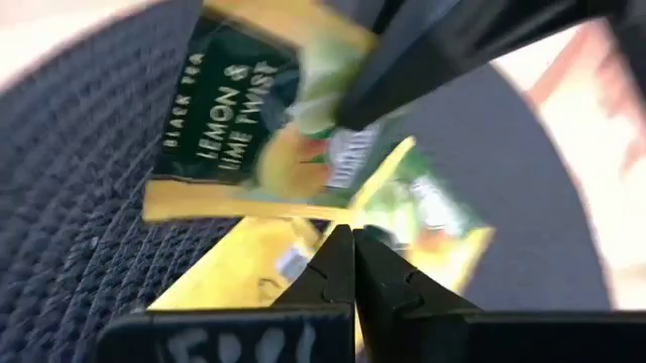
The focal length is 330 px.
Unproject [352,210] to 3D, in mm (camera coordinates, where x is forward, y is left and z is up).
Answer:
(133, -11, -10)

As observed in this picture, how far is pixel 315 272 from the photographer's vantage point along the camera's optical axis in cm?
7.3

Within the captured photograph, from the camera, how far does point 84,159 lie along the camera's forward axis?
0.091 metres

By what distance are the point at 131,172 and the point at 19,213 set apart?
0.088ft

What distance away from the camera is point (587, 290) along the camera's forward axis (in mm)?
229

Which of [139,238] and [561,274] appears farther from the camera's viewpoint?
[561,274]

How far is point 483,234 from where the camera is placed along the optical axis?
180mm

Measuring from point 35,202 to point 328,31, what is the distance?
8.8 cm

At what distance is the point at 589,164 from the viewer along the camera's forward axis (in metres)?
0.276

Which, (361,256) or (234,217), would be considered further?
(234,217)

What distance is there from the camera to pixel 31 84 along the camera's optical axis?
8.9 cm

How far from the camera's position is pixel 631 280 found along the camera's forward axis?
27.2 cm

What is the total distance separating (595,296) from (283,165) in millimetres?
261

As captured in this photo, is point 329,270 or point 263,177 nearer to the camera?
point 329,270

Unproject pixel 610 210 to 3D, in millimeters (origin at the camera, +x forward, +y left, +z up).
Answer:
(280, -246, -22)

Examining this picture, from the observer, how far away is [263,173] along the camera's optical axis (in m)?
0.095

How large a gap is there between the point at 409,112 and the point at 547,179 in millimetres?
136

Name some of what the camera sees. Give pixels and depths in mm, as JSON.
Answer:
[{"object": "yellow packet", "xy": [237, 272], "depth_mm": 103}]
